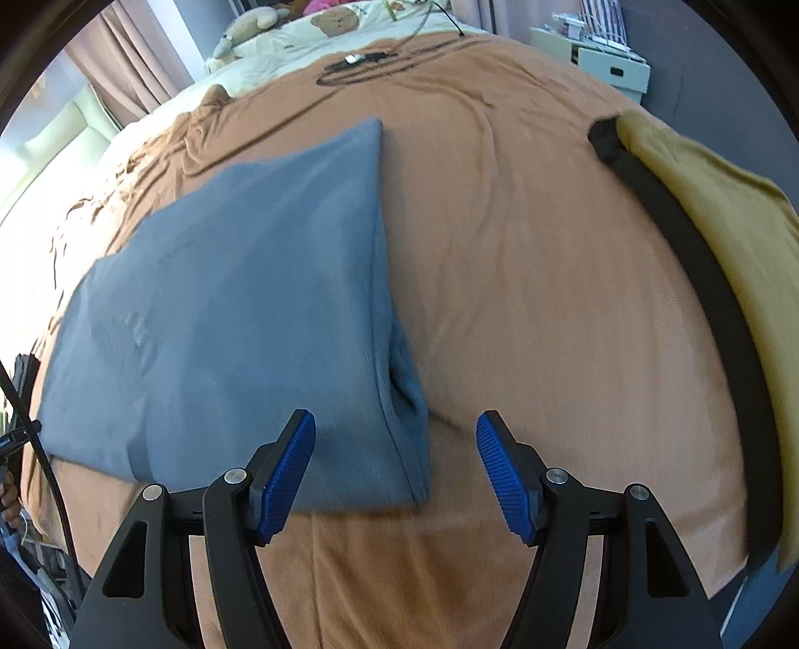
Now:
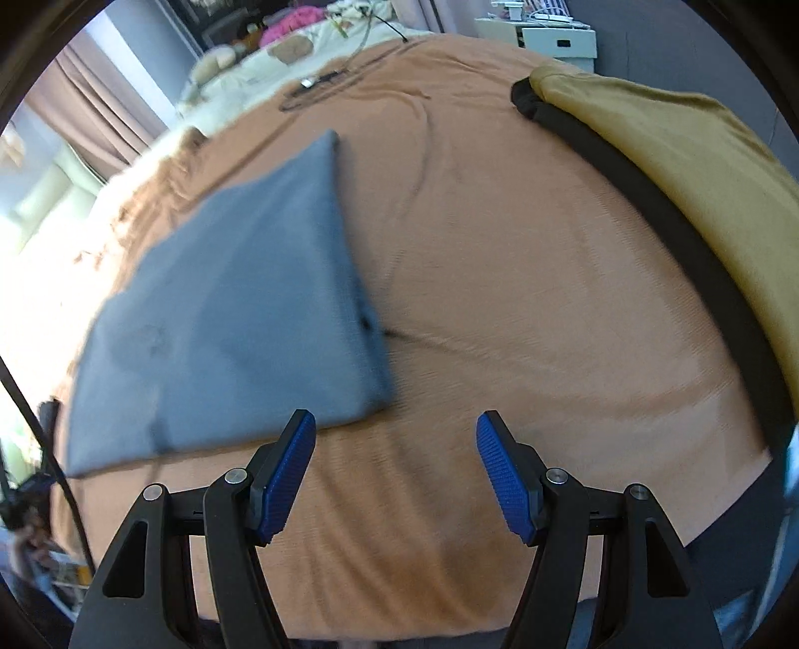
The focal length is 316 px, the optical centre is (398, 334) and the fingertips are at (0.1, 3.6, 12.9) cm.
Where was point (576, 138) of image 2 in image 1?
[661, 208]
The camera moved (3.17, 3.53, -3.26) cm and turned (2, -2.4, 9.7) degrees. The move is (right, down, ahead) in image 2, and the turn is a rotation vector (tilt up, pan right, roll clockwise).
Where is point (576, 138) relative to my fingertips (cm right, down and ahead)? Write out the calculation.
In image 1: (661, 208)
Lens distortion: too large to triangulate
Estimated depth ≈ 16.9 cm
Right of the camera ≈ 13.0 cm
Down from the camera ≈ -14.4 cm
From the fingertips = (right, down, depth) - fingertips = (13.0, -14.4, 16.9) - (0.1, 3.6, 12.9) = (12.9, -18.0, 4.0) cm
Is that point where the fingertips would close? no
